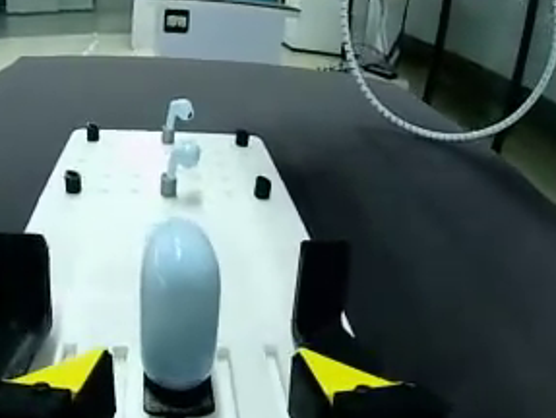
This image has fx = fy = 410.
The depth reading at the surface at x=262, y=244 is 22.9cm.
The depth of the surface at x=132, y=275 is 18.8cm.
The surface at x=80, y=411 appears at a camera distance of 7.3cm.
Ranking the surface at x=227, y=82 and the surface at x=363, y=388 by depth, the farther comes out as the surface at x=227, y=82.
